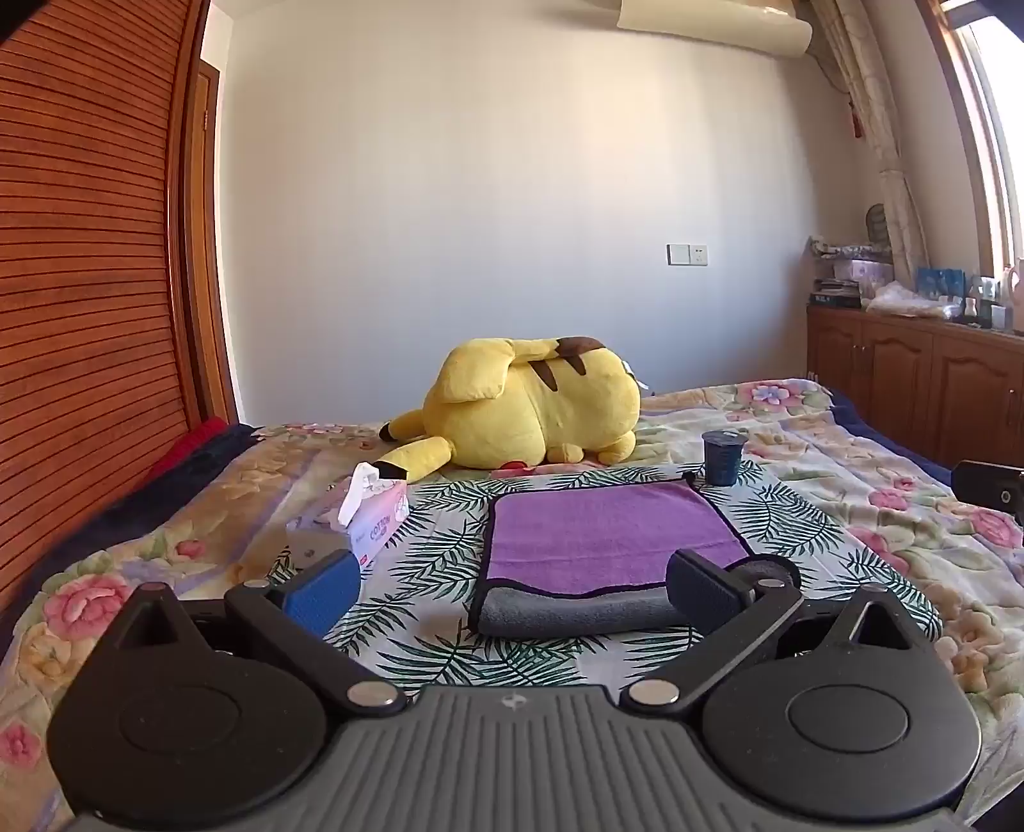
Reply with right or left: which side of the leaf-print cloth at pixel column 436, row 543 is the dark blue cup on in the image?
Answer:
Right.
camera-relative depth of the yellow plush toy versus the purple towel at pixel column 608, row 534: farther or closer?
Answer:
Farther.
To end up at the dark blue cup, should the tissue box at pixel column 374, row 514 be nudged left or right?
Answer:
Right.
